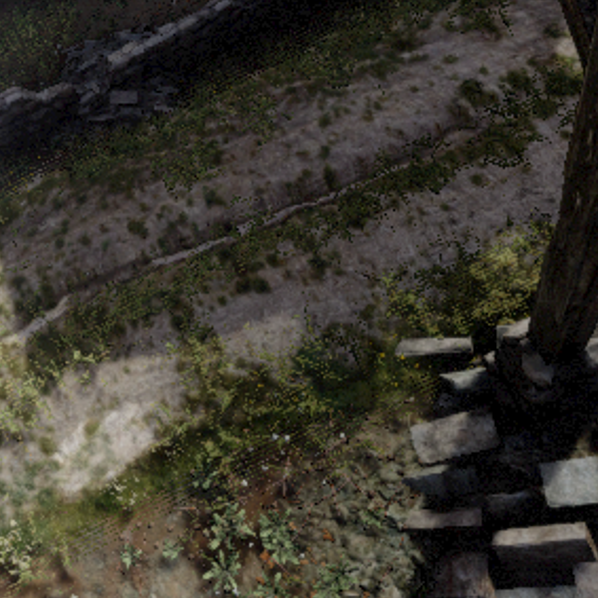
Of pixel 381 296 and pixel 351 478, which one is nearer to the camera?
pixel 351 478

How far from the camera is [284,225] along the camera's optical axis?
25.4 feet

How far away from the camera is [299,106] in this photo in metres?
8.45

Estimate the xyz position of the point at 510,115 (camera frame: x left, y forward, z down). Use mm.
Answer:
(-2214, 8060, -2040)

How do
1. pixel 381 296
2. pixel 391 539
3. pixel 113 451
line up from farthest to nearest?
pixel 381 296
pixel 113 451
pixel 391 539

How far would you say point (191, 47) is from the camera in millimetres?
8919

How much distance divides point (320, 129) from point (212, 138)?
1315 millimetres

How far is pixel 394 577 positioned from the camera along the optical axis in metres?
6.08

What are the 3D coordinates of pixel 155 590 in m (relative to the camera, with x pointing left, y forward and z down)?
(1.35, 6.12, 2.67)

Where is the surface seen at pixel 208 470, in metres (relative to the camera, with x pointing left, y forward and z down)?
(0.92, 6.54, 1.65)

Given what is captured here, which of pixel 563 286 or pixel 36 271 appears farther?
pixel 36 271

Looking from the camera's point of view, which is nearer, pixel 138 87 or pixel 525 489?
pixel 525 489

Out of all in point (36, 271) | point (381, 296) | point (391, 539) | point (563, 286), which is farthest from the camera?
point (36, 271)

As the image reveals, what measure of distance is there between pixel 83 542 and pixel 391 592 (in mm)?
2848

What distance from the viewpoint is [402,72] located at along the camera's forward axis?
8.51m

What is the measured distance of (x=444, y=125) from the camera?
8.14m

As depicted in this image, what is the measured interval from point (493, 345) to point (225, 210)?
10.5ft

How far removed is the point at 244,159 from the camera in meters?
8.19

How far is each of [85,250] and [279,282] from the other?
2411 mm

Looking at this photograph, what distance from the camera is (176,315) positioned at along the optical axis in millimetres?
7293

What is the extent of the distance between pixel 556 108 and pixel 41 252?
6.05 m

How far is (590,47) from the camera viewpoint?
303cm

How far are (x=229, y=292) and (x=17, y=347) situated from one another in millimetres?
2509
